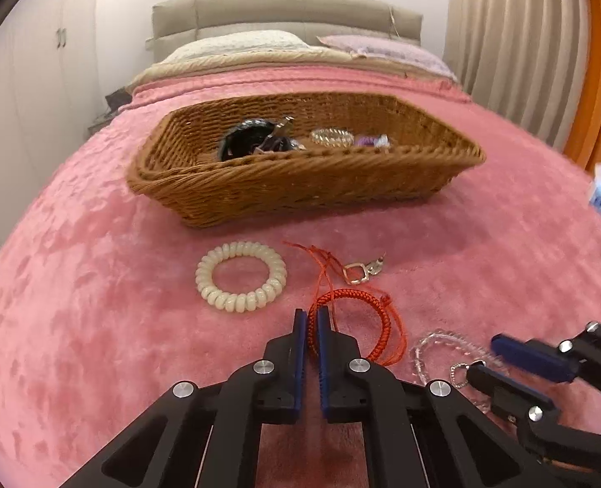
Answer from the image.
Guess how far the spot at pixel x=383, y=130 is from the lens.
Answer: The camera is 11.9 in from the spot at pixel x=383, y=130.
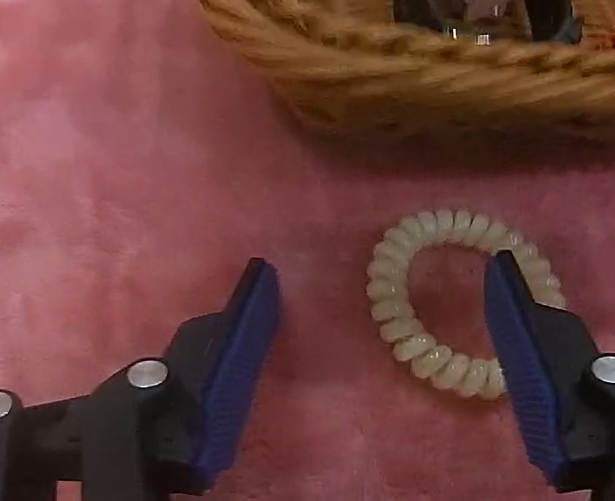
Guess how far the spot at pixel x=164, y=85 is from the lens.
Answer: The camera is 6.1 in from the spot at pixel x=164, y=85.
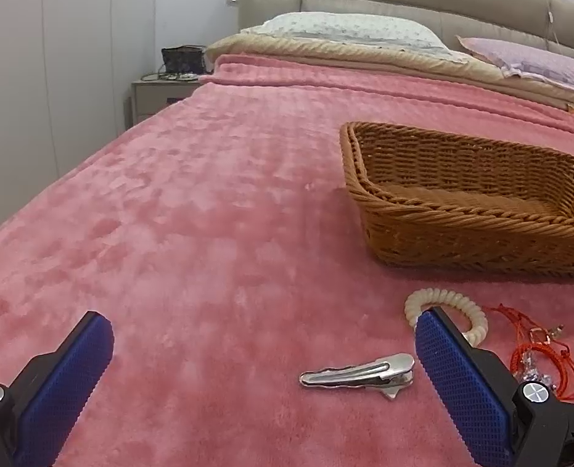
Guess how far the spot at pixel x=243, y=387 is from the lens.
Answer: The camera is 6.7 in from the spot at pixel x=243, y=387.
